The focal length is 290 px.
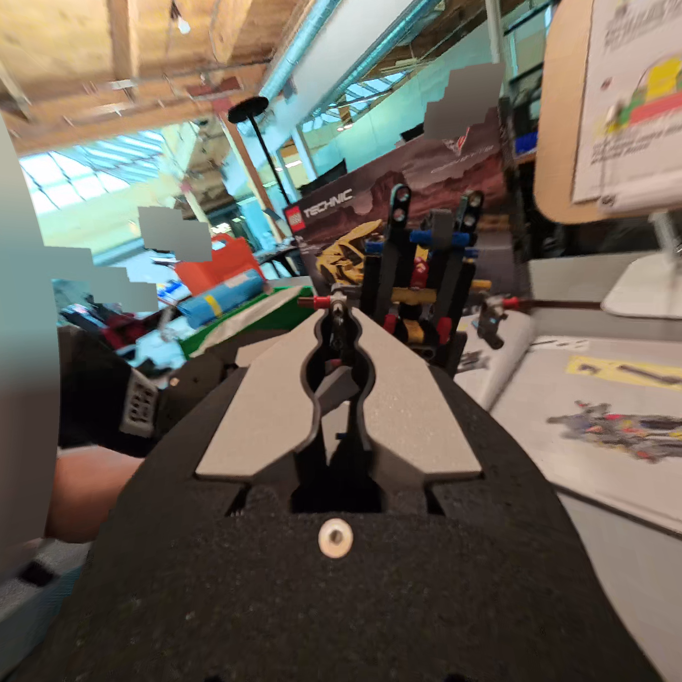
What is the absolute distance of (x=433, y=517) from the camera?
52 mm

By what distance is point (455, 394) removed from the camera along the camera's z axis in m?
0.09

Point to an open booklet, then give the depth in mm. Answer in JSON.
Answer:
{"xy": [609, 406], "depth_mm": 239}

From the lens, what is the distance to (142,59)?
3604 mm

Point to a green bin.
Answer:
(258,324)

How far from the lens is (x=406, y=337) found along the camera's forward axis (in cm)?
14.4

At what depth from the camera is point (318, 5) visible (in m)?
3.16

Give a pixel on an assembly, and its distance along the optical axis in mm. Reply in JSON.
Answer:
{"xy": [347, 236], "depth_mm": 495}

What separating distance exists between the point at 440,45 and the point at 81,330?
5.38 m

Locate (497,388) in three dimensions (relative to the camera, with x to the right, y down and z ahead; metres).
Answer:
(0.158, 0.048, 0.289)

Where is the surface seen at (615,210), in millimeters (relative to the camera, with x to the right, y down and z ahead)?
(263, -125, 275)

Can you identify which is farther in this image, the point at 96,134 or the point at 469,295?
the point at 96,134

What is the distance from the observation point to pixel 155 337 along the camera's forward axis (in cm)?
149.5

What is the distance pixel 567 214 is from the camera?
317 mm

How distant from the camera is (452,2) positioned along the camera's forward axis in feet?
11.32

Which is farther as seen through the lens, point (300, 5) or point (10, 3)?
point (300, 5)

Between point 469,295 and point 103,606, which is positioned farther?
point 469,295

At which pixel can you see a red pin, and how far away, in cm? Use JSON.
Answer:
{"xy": [324, 301], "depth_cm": 13.6}

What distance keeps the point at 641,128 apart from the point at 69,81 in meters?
5.62

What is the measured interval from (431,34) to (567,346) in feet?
17.53

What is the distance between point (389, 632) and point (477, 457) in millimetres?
39
